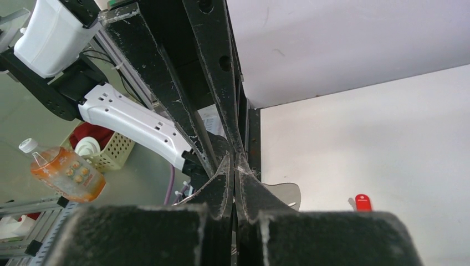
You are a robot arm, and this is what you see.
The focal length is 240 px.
(1) If you stood behind the lens, would the orange bottle at (61, 168) be on your right compared to the red key at (363, 200)?
Solution: No
(2) To get the yellow basket at (108, 160) centred in the shot as soon as possible, should the camera turn left or right?
Solution: Left
(3) Would a person facing the camera need to reach to their right to get the yellow basket at (108, 160)?
Solution: Yes
(4) Dragging the orange bottle at (61, 168) to the right in the image: away from the centre or toward the centre?
Solution: Toward the centre
